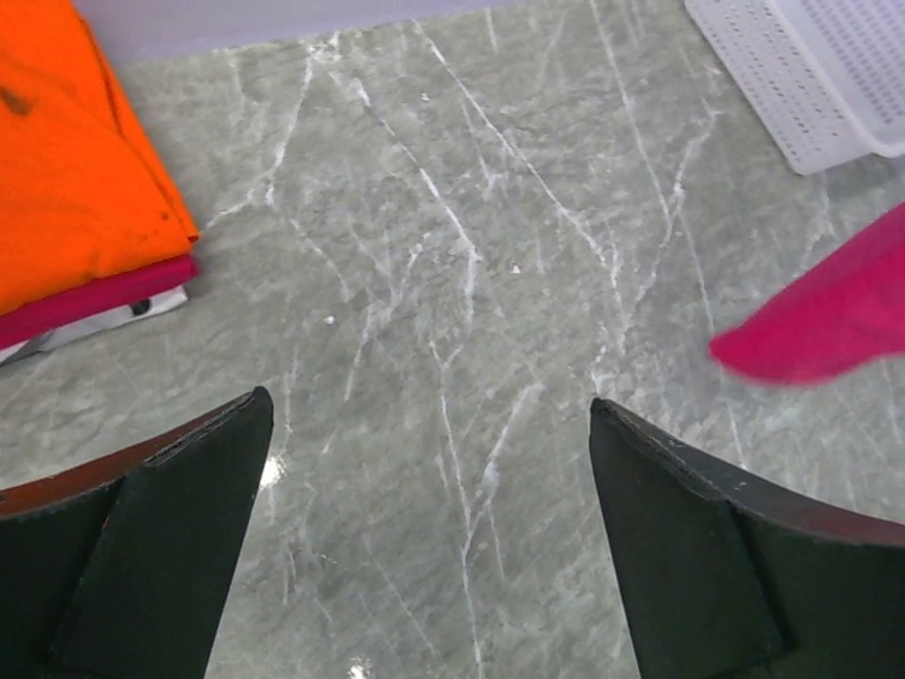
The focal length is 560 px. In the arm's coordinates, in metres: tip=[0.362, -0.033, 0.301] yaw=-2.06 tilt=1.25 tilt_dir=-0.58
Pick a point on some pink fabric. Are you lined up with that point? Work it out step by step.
Pink fabric: at (99, 296)
Where the gripper would land if lowered straight down: (340, 494)
Error right in the image ≈ -0.169 m
Error up in the image ≈ 0.114 m
Image right, in the arm's axes = (cos(yaw), sin(yaw)) = (cos(-2.06), sin(-2.06)) = (-0.470, -0.883)
Image up, in the arm's axes = (-sin(yaw), cos(yaw)) = (0.883, -0.470)
Move = error right × image right + error up × image up = -0.169 × (-0.470, -0.883) + 0.114 × (0.883, -0.470) = (0.180, 0.096) m
Target = tip + move = (0.362, -0.033) + (0.180, 0.096) = (0.542, 0.063) m
Distance to move = √(0.180² + 0.096²) = 0.204 m
Lined up (within 0.02 m)? 0.204 ≥ 0.02, so no
